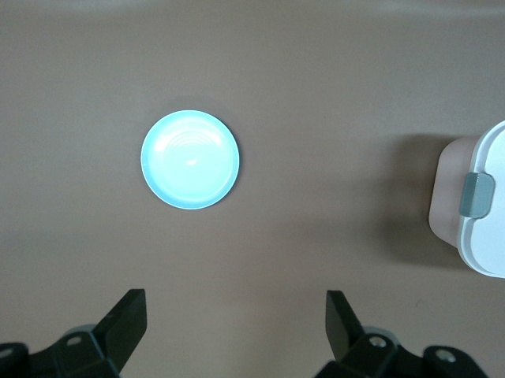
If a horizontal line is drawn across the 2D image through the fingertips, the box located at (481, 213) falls above it.
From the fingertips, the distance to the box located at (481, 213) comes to 43.4 cm.
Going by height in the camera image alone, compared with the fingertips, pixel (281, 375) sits lower.
